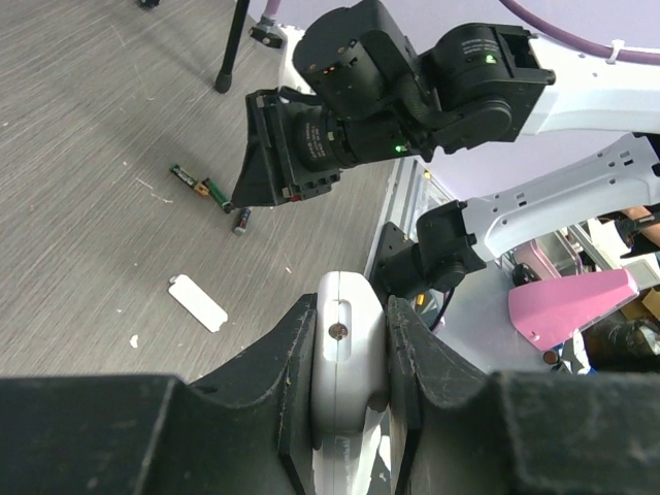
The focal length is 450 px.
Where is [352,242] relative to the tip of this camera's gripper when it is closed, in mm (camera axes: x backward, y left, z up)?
(-452, -25, 25)

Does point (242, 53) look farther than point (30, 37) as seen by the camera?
Yes

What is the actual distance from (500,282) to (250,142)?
60.6cm

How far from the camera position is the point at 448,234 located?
50.1 cm

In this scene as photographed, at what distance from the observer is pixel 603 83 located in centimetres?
30.6

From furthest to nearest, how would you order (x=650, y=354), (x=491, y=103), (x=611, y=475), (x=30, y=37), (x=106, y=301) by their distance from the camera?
(x=650, y=354), (x=30, y=37), (x=106, y=301), (x=491, y=103), (x=611, y=475)

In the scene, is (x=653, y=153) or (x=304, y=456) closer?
(x=304, y=456)

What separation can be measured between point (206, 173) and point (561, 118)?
1.144 feet

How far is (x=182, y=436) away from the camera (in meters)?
0.041

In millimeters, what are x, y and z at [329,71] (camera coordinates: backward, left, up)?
(-287, 0, 113)

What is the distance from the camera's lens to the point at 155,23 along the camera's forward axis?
540 millimetres

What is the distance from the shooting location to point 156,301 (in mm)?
391

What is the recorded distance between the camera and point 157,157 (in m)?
0.458

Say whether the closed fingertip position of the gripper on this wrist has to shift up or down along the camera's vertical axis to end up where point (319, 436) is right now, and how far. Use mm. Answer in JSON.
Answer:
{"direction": "down", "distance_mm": 28}

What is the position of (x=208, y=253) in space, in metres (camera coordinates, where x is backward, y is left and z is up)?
(-0.447, 0.118, -0.006)

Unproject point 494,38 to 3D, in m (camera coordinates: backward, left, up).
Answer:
(-0.313, -0.119, 0.151)

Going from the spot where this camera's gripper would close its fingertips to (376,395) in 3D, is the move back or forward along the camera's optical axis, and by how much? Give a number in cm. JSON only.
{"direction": "back", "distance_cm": 4.0}

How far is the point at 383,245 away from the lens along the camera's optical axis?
24.62 inches

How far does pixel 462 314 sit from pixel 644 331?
9.674ft

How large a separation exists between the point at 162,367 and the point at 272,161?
0.642 feet

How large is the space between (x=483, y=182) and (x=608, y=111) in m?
0.500

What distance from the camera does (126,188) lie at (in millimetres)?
420

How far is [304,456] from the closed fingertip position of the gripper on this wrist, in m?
0.059

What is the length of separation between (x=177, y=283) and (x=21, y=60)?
9.44 inches

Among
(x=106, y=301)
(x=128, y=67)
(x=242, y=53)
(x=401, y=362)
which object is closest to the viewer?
(x=401, y=362)

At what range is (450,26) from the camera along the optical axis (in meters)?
0.646

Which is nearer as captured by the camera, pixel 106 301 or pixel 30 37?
pixel 106 301
